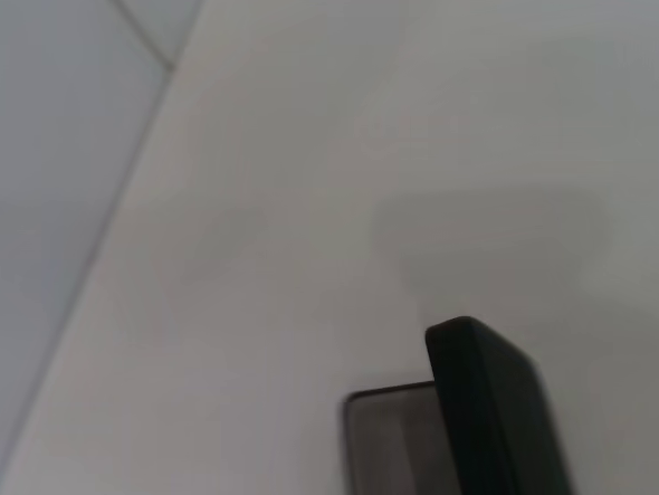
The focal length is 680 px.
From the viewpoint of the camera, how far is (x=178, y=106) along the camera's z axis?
0.43 m

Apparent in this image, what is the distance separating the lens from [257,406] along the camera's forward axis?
12.40 inches

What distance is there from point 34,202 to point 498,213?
23.3 centimetres

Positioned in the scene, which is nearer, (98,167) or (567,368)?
(567,368)

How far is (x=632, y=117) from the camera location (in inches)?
12.42

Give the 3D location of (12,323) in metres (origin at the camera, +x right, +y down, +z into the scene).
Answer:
(-0.160, 0.039, 0.346)

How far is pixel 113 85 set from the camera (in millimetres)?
396

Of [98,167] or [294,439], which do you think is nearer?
[294,439]

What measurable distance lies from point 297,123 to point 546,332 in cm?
18.4

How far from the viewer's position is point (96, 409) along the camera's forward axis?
34.6 cm

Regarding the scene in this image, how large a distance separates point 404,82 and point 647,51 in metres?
0.12

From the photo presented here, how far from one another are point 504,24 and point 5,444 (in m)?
0.34

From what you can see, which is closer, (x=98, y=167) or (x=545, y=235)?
(x=545, y=235)

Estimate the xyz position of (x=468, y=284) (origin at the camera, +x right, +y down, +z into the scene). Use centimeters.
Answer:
(6.2, 1.7, 30.6)

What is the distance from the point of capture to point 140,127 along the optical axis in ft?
1.38

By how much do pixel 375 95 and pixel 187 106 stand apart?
12.5 cm

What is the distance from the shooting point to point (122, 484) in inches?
12.66

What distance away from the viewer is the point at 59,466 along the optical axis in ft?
1.11

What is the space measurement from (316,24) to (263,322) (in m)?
0.20

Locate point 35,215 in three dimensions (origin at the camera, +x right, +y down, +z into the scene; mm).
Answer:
(-152, -17, 352)

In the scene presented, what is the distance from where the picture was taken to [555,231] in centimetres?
30.3
